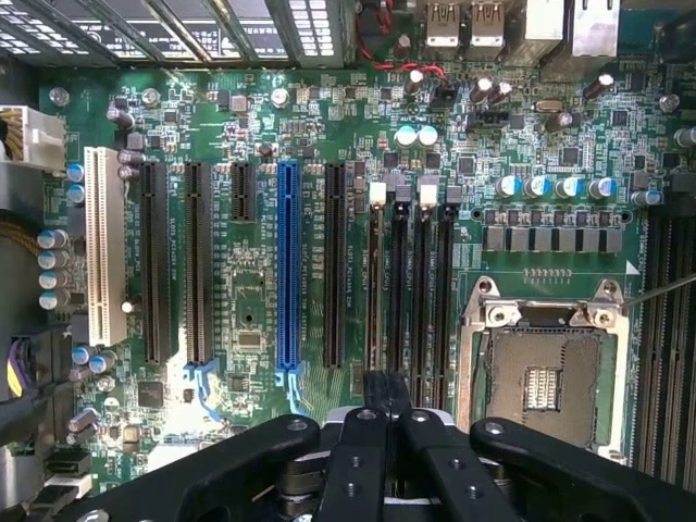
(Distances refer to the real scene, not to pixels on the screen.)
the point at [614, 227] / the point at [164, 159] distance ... 203mm
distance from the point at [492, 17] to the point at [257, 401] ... 192mm
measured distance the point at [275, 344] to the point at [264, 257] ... 40mm
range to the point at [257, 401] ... 198mm
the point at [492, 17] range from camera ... 167mm
